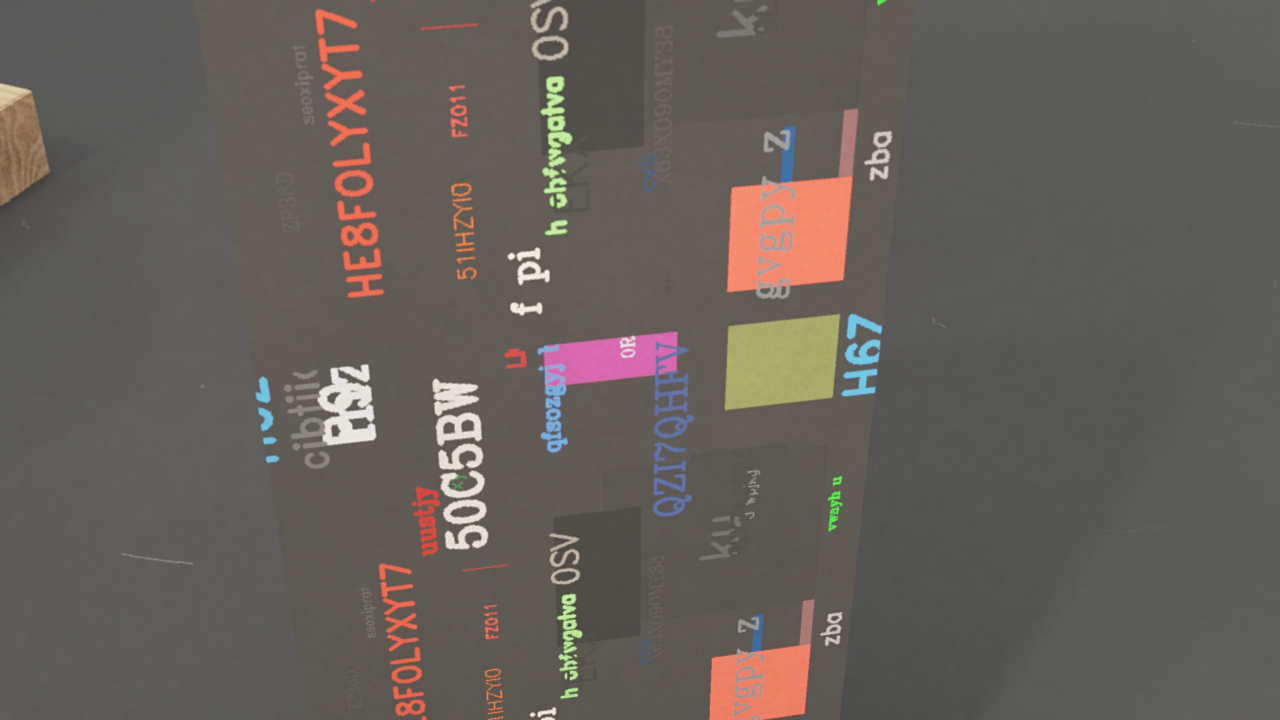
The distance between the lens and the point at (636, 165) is 17.1 centimetres.
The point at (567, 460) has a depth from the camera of 19.2 centimetres.
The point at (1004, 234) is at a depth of 44.3 centimetres.
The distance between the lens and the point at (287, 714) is 30.4 centimetres.
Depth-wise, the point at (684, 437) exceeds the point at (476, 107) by 2.9 centimetres.
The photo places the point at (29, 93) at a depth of 45.2 centimetres.
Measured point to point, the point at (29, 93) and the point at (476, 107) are 32.8 centimetres apart.
